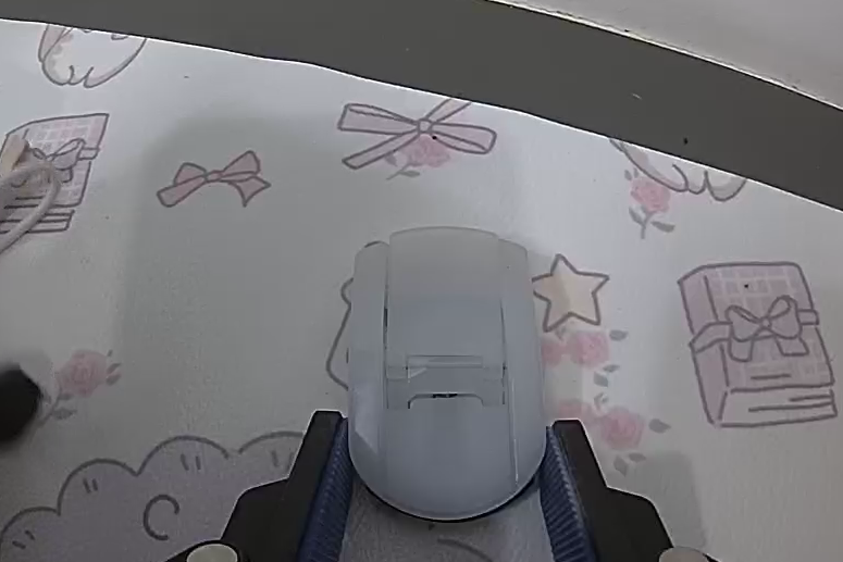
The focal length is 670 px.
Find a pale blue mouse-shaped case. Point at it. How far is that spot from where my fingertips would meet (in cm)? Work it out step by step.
Where the fingertips would meet: at (445, 451), depth ≈ 12.9 cm
Pale blue mouse-shaped case: at (437, 371), depth ≈ 12.6 cm
Ahead = object depth − fingertip depth = 12.6 − 12.9 = -0.3 cm
Right of the fingertips ≈ -0.2 cm
Down from the fingertips ≈ -1.7 cm
Total distance = √(ahead² + right² + down²) = √((-0.3)² + (-0.2)² + (-1.7)²) = 1.7 cm
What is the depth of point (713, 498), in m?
0.124
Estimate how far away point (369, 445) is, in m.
0.121
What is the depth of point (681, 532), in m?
0.121
